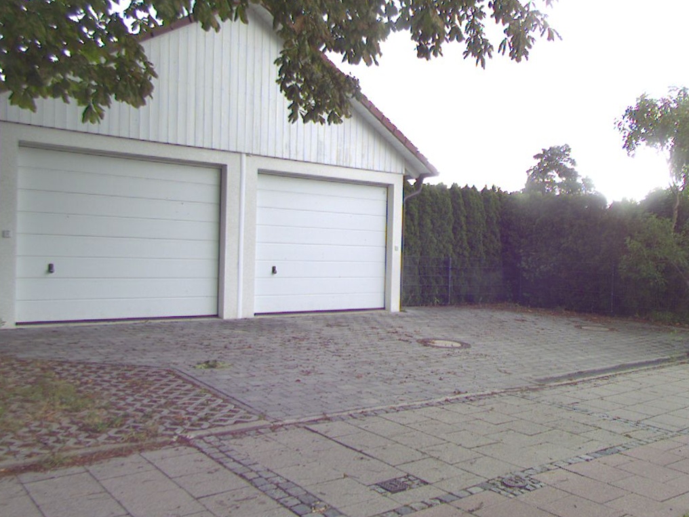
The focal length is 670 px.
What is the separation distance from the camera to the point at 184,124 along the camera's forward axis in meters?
9.96

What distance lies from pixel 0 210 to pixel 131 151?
1.81m

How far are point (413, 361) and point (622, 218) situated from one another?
858 centimetres

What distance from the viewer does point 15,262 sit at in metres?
8.78

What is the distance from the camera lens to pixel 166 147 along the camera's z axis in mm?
9837

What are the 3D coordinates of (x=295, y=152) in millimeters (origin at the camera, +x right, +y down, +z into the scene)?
(-791, -1665, 11083)

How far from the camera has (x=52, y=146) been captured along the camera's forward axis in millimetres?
9081

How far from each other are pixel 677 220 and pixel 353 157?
7322mm

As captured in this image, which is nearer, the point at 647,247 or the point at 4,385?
the point at 4,385

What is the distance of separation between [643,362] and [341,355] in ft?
13.4

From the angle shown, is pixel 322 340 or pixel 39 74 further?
pixel 322 340

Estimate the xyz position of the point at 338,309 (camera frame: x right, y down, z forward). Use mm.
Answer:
(-88, 863, 11906)

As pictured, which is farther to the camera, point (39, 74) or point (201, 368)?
point (201, 368)

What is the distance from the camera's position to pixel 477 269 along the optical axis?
15796 mm

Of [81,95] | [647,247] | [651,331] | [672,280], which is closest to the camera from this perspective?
[81,95]

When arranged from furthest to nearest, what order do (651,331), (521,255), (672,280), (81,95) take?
(521,255)
(672,280)
(651,331)
(81,95)

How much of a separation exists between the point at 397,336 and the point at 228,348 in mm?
2654

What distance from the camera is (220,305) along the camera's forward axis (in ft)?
34.4

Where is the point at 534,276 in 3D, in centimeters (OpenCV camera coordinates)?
(452, 41, 1574)

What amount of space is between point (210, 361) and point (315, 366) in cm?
110

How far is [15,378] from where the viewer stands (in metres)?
6.10

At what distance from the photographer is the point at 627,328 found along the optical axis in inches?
464

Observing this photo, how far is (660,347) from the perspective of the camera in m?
9.85
